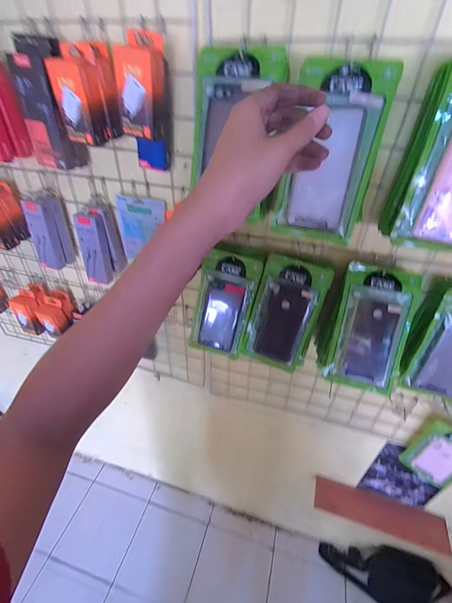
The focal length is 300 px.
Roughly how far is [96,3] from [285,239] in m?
0.460

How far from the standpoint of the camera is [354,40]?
37.5 centimetres

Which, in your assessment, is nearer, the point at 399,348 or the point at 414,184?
the point at 414,184

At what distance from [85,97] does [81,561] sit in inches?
62.34

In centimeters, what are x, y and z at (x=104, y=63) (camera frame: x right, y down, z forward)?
(-18.4, -36.0, 44.7)

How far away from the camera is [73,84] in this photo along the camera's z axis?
1.408 feet

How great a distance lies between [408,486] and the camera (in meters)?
0.891

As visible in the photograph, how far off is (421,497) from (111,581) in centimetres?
117.5

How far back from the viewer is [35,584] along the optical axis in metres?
1.114

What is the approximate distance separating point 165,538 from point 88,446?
1.733 ft

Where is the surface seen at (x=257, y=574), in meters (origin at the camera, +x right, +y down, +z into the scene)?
(0.126, 1.110, 1.201)

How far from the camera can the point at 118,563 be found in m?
1.185

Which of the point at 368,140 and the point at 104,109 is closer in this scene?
the point at 368,140

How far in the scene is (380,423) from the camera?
76.8 cm

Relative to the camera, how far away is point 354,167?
0.378m

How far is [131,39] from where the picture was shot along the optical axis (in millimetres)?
409

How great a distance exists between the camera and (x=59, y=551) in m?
1.207

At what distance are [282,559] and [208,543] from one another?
1.044 ft

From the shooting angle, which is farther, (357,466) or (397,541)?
(397,541)

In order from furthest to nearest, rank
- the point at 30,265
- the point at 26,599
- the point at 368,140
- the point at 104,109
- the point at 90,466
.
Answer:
the point at 90,466 > the point at 26,599 > the point at 30,265 > the point at 104,109 > the point at 368,140

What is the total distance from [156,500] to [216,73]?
5.217ft

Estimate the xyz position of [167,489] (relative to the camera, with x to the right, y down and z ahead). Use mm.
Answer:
(-276, 891, 1401)

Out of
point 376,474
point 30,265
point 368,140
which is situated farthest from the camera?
point 376,474
